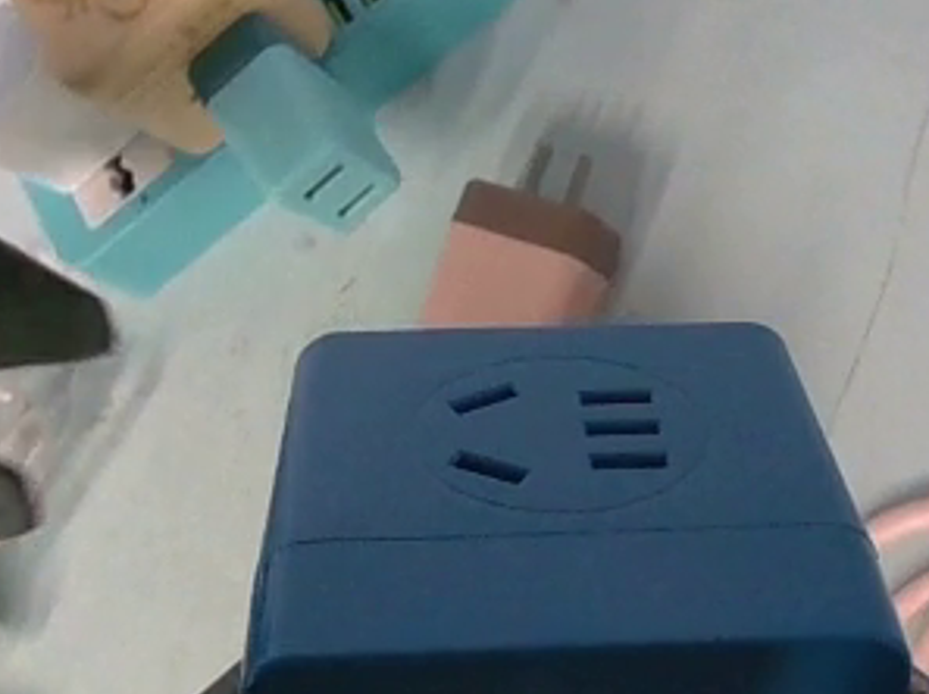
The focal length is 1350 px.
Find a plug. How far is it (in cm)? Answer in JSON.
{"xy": [533, 254], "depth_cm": 34.8}
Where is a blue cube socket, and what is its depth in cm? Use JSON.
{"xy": [580, 654], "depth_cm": 11.3}
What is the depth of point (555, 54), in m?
0.382
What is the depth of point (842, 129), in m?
0.350
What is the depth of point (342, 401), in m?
0.146
